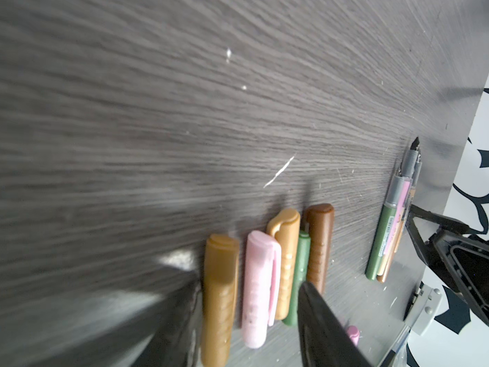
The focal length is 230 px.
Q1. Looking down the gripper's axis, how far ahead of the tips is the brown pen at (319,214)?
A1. Close to 4.0 cm.

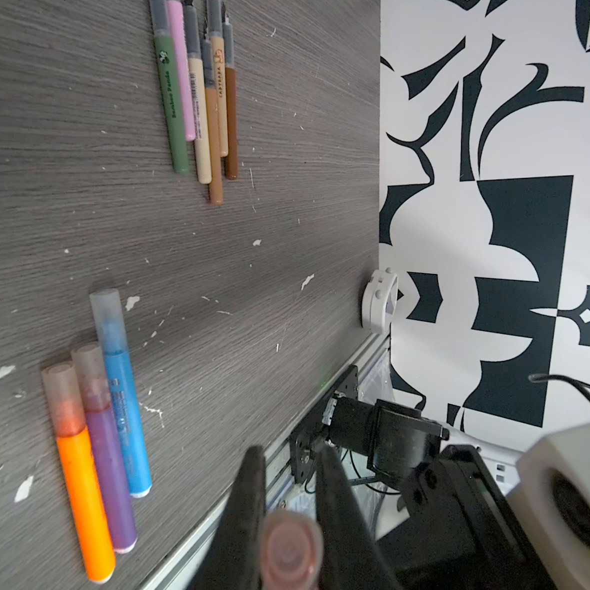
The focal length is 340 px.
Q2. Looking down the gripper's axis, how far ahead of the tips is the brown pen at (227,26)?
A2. Close to 26.0 cm.

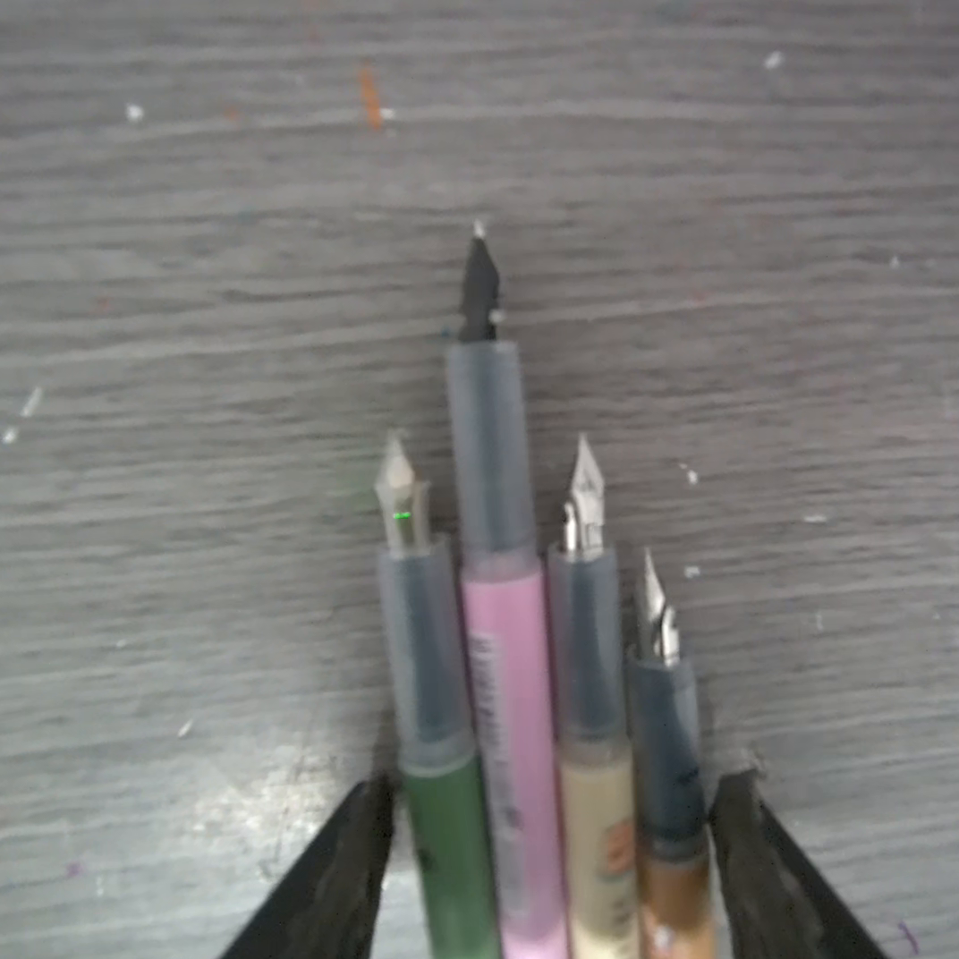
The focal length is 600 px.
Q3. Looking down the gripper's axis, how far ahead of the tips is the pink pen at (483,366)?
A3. Close to 1.4 cm.

